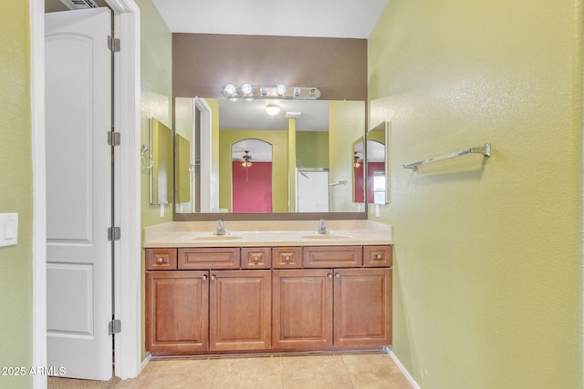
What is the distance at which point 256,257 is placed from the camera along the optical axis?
2111 mm

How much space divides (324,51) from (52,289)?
2670 mm

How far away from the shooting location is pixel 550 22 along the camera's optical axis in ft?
2.94

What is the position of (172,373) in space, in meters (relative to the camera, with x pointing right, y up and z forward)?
(-0.78, -1.18, 1.97)

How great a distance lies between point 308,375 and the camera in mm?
1939

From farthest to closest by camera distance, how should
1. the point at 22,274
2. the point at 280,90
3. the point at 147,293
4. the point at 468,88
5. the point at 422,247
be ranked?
1. the point at 280,90
2. the point at 147,293
3. the point at 422,247
4. the point at 468,88
5. the point at 22,274

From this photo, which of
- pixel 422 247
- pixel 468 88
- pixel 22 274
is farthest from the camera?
pixel 422 247

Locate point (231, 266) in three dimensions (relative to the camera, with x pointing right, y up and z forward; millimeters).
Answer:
(-423, -503, 2098)

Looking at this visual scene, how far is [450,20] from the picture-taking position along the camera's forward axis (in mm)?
1411

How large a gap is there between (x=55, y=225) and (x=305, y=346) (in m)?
1.81

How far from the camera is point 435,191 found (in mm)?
1550

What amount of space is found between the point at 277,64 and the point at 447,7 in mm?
1491

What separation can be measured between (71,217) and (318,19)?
88.3 inches

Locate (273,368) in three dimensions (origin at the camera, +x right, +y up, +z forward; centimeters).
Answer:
(-13, -117, 202)

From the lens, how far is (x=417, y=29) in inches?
67.9

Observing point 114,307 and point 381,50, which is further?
point 381,50

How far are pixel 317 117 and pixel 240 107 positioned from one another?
0.68 m

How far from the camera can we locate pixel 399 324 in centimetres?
203

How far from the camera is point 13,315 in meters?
0.99

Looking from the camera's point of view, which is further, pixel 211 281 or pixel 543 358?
pixel 211 281

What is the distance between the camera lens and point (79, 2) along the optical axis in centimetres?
188

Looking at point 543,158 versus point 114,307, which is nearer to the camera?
point 543,158

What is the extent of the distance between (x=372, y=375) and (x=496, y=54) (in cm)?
191
